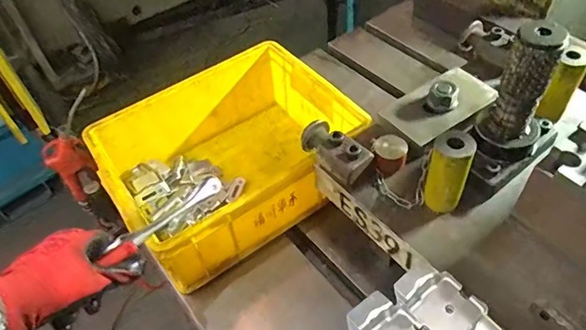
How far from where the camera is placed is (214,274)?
0.640 meters

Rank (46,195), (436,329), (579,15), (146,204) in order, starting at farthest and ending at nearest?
1. (46,195)
2. (579,15)
3. (146,204)
4. (436,329)

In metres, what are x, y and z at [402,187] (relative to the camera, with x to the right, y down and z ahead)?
(0.131, 0.027, 0.556)

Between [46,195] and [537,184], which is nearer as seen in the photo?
[537,184]

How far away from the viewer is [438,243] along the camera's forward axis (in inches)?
19.91

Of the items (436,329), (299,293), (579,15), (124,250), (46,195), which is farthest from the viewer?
(46,195)

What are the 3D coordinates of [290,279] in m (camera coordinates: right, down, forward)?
(-0.004, 0.154, 0.628)

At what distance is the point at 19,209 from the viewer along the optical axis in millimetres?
2045

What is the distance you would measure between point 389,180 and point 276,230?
0.625 ft

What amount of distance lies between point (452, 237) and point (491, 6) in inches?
24.72

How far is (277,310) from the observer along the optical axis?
0.605 metres

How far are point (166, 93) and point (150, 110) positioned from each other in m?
0.035

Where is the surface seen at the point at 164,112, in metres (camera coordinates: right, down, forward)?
(-0.202, -0.083, 0.729)

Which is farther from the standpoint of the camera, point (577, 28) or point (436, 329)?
point (577, 28)

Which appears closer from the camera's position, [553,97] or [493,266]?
[493,266]

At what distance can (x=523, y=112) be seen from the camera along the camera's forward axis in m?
0.505

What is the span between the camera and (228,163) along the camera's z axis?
30.49 inches

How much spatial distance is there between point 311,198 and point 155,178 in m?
0.246

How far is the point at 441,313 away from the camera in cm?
41.1

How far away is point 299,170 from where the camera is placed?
0.604m

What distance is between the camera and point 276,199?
625 millimetres

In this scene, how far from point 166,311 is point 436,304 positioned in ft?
4.254

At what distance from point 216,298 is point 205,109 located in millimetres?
309
